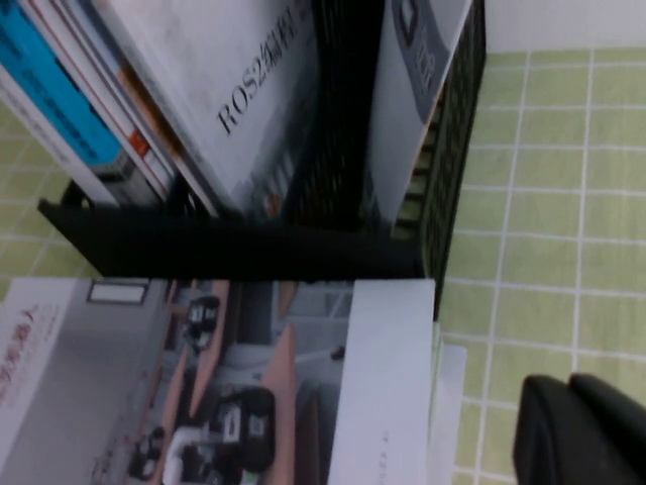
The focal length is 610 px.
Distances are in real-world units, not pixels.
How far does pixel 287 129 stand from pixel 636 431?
1.196 ft

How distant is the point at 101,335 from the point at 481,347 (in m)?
0.236

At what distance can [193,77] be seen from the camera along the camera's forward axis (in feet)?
1.111

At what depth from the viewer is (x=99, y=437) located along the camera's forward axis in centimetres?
34.0

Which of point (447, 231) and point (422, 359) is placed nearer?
point (422, 359)

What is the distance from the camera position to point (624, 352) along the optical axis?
14.23 inches

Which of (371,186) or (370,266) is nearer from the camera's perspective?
(370,266)

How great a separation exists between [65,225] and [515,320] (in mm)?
299

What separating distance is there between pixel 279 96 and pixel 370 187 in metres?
0.088

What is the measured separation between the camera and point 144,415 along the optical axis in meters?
0.337

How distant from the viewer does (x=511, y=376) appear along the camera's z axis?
0.371 meters

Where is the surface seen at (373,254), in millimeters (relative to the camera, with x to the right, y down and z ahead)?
(32, 2, 332)

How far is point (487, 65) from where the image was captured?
0.525m

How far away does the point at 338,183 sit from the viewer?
0.453 metres

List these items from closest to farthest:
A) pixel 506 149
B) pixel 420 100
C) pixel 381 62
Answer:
pixel 420 100, pixel 381 62, pixel 506 149

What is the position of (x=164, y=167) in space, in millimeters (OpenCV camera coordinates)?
(-95, -52, 386)

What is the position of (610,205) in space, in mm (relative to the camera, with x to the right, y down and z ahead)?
(201, -30, 420)

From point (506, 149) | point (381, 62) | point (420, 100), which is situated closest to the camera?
point (420, 100)

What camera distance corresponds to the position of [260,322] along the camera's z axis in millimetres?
350

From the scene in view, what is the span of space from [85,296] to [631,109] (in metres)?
0.411

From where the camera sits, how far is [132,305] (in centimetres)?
37.7

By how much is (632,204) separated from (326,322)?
0.760 ft
